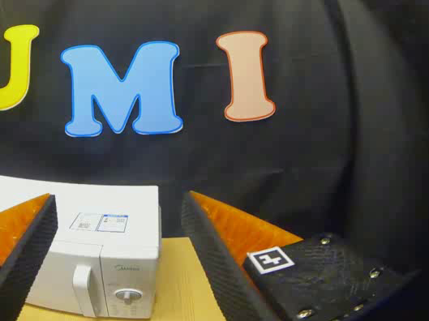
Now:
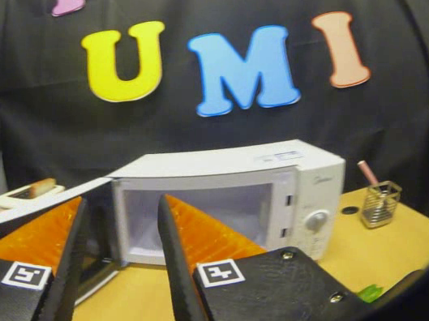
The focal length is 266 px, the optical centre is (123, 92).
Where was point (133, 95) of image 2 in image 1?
[1, 104]
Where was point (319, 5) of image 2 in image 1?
[230, 21]
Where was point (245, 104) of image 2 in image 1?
[117, 128]
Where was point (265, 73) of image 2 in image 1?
[145, 96]
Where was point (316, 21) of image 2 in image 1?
[222, 41]
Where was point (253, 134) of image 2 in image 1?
[124, 162]
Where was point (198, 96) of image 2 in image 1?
[67, 113]
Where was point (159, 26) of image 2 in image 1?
[34, 31]
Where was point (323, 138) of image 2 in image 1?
[205, 174]
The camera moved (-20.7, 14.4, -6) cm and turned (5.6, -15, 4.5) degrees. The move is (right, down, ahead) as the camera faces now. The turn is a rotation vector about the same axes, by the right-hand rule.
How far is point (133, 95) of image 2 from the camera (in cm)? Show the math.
Same point in image 1: (1, 104)
Lens distortion: too large to triangulate
Depth ≈ 93.5 cm
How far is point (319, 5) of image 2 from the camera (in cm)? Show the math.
Same point in image 1: (230, 21)
Lens distortion: too large to triangulate
Depth ≈ 71.8 cm
